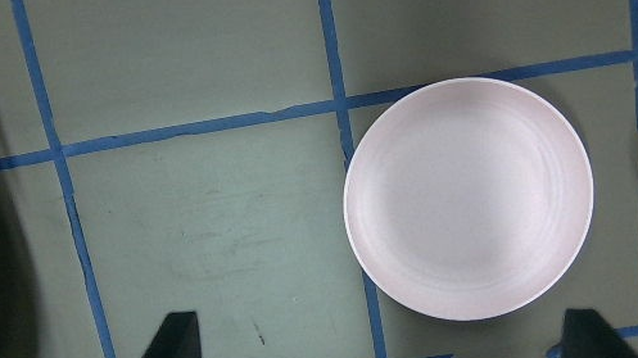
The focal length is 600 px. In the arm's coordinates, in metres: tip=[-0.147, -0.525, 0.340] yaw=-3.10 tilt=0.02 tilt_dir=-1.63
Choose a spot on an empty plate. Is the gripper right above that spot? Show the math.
Empty plate: at (467, 196)
Going straight down, the gripper lands at: (359, 156)
Gap right in the image ≈ 0.089 m
Gap up in the image ≈ -0.039 m
Image right, in the arm's axes = (cos(yaw), sin(yaw)) = (cos(-3.10), sin(-3.10)) = (-0.999, -0.042)
Image up, in the arm's axes = (-sin(yaw), cos(yaw)) = (0.042, -0.999)
Move = gap right · image right + gap up · image up = 0.089 · (-0.999, -0.042) + (-0.039) · (0.042, -0.999) = (-0.091, 0.035) m
New position = tip + move = (-0.147, -0.525) + (-0.091, 0.035) = (-0.238, -0.490) m
Length of the move = √((-0.091)² + 0.035²) = 0.097 m
Lined up (within 0.02 m)? 0.097 ≥ 0.02, so no
